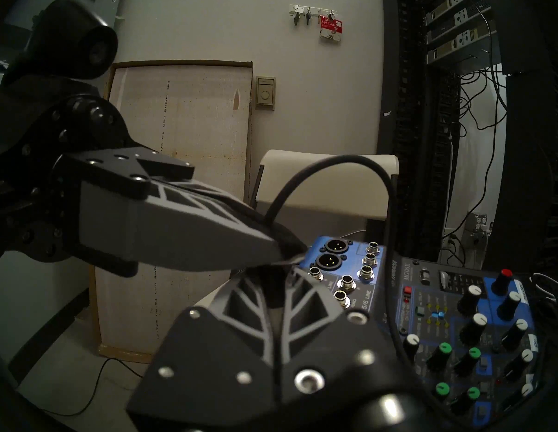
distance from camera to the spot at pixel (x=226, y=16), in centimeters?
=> Around 84.3 cm
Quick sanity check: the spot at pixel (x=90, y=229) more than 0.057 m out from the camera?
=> Yes
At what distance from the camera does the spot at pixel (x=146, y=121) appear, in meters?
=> Around 0.816 m
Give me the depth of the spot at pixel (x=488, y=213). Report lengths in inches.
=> Around 46.2 in
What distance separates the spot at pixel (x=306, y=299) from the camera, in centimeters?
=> Around 8.8 cm
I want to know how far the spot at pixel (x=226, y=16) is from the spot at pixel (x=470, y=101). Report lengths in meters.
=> Around 1.169 m
